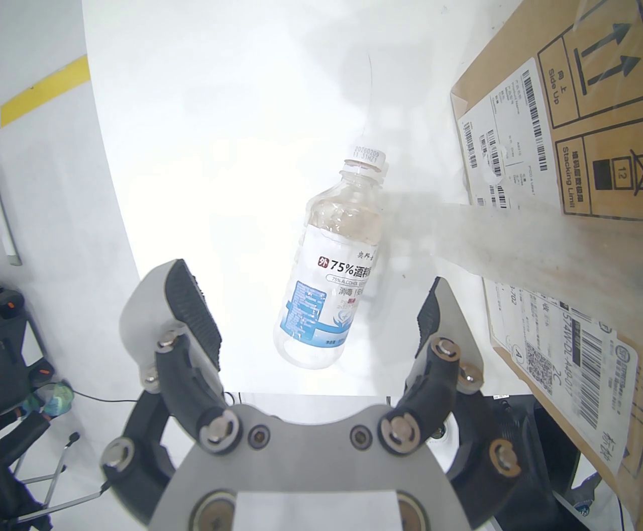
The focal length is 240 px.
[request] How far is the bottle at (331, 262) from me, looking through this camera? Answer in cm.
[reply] approx. 17.1 cm
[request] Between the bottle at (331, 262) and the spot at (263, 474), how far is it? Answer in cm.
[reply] approx. 13.3 cm
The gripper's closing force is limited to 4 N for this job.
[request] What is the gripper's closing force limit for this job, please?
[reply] 4 N
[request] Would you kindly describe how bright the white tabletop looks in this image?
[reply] Very bright, nearly overexposed
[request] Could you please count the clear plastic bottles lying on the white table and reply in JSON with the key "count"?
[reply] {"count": 1}
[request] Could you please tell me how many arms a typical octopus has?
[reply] A typical octopus has eight arms.
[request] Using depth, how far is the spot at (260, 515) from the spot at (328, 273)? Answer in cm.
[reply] approx. 13.9 cm
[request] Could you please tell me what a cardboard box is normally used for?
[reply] Packing and shipping goods
